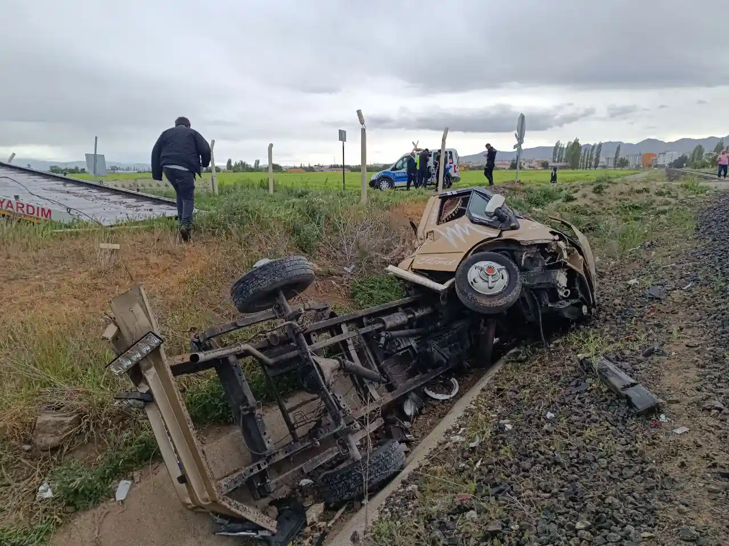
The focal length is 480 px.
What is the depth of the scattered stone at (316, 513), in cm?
356.1
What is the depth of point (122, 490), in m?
3.795
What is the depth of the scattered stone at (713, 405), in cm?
309.0
